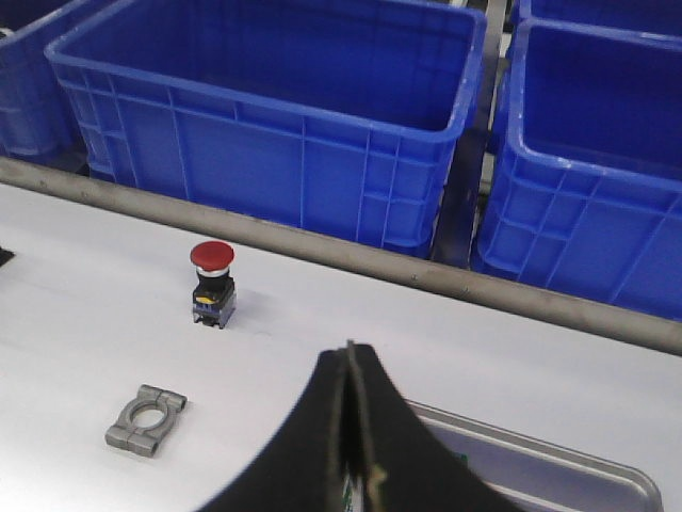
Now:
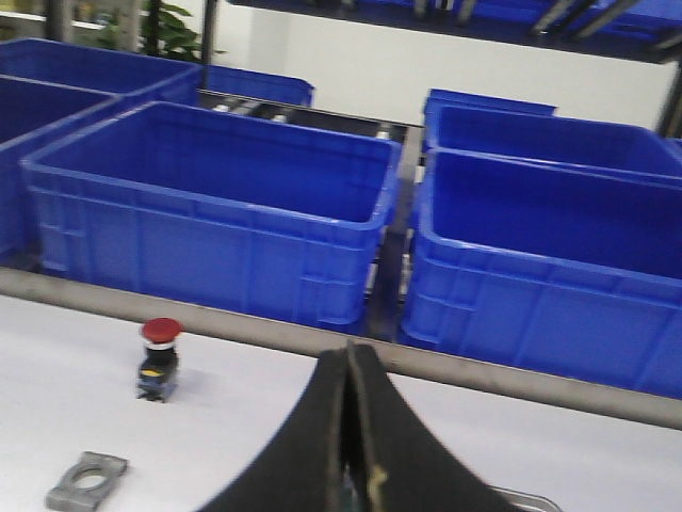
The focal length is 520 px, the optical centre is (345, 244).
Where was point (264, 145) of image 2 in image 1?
[322, 20]
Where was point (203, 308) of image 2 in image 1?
[258, 221]
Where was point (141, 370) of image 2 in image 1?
[195, 296]
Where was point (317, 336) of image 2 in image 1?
[381, 258]
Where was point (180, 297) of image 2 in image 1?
[233, 206]
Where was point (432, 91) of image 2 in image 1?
out of view
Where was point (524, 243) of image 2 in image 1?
[629, 142]
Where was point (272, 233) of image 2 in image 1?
[332, 143]
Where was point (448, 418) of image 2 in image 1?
[524, 356]
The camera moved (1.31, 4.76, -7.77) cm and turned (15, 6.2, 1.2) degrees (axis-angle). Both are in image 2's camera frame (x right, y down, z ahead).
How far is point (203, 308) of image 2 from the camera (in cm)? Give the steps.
Same point in image 1: (258, 221)
Lens distortion: small
With the camera's turn undone = (258, 221) rotated by (-15, -6.2, -1.2) degrees = (197, 363)
Disparity in y = 363 - 308 = 55 px
Pixels from centre = 363 - 244 = 119 px
Depth = (focal length · move down - pixels from centre · move ahead) / disparity = (520 · 4.76 - 119 · (-7.77)) / 55 = (2475.2 - (-924.63)) / 55 = 3399.83 / 55 = 61.8 cm
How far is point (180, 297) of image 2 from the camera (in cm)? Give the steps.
Same point in image 1: (233, 206)
Lens distortion: small
With the camera's turn undone = (233, 206) rotated by (-15, -6.2, -1.2) degrees = (170, 348)
Disparity in y = 348 - 297 = 51 px
Pixels from centre = 348 - 244 = 104 px
Depth = (focal length · move down - pixels from centre · move ahead) / disparity = (520 · 4.76 - 104 · (-7.77)) / 51 = (2475.2 - (-808.08)) / 51 = 3283.28 / 51 = 64.4 cm
